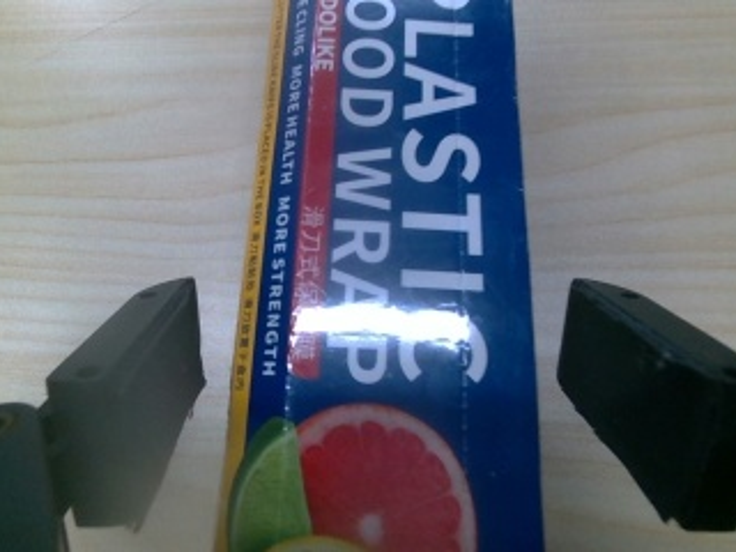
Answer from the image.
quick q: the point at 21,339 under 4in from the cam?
No

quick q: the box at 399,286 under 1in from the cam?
No

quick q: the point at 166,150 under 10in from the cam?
Yes

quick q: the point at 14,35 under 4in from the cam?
No

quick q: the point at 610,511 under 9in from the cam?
Yes

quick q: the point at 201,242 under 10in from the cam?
Yes

